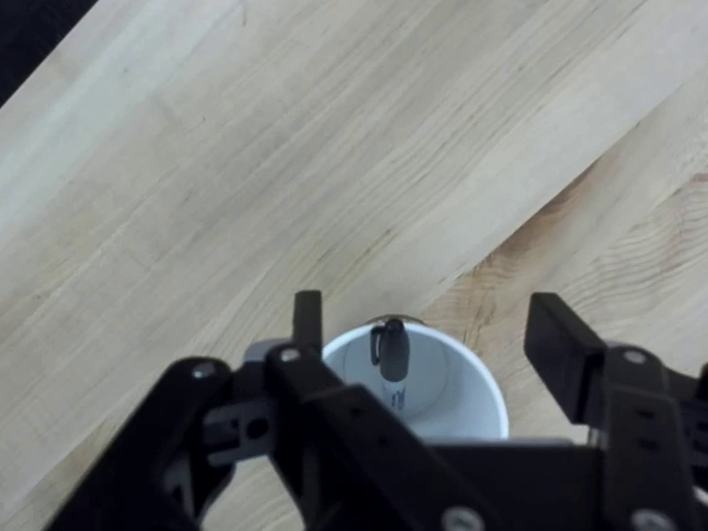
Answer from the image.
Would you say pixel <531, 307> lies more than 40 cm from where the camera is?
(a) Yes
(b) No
b
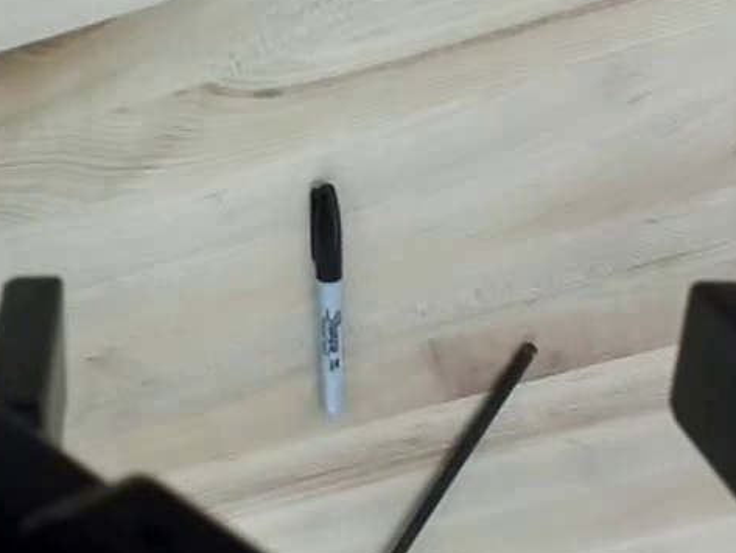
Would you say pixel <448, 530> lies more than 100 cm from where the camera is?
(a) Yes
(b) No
b
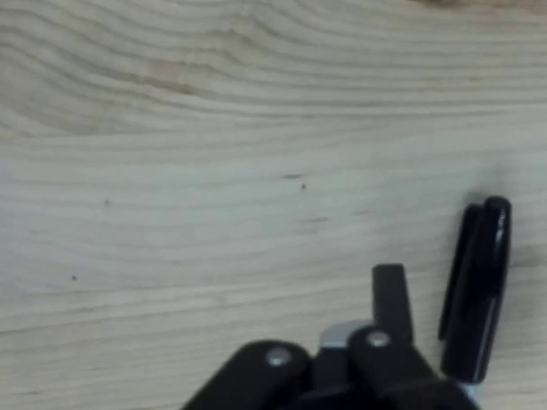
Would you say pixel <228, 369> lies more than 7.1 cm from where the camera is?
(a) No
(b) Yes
b
